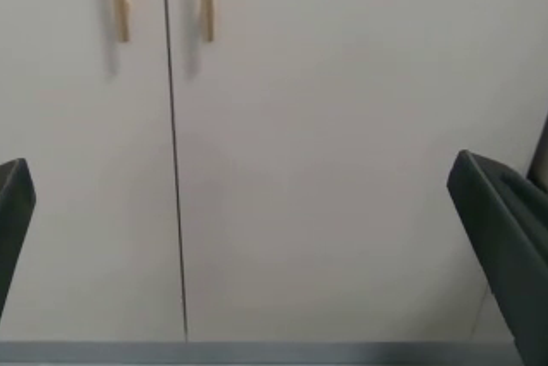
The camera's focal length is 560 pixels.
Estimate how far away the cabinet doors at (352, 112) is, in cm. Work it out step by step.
True size: about 38.9 cm
Endpoints: (176, 112), (547, 112)
Size in pixels = 547 - 176 = 371 px
Depth = focal length * true size / size in pixels = 560 * 38.9 / 371 = 58.7 cm
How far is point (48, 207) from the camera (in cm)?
66.5
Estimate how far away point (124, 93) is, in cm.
58.1
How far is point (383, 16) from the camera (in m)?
0.53
